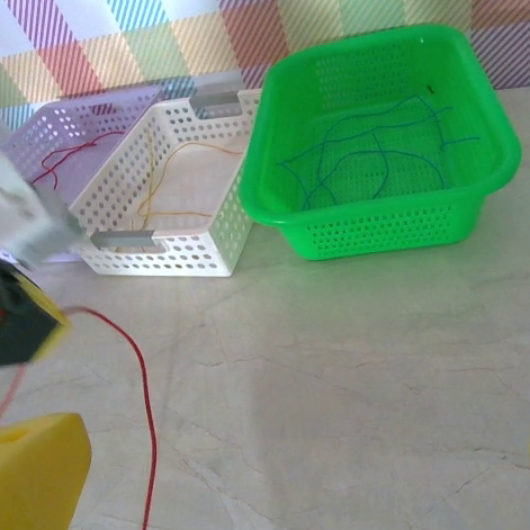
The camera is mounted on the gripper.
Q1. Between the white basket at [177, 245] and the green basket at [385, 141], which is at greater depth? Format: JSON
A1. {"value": "green basket"}

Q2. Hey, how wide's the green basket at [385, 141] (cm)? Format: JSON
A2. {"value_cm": 26.5}

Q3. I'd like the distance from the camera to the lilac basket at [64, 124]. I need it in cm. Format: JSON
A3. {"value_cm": 80.9}

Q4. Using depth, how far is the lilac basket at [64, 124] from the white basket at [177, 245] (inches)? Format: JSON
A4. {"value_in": 20.2}

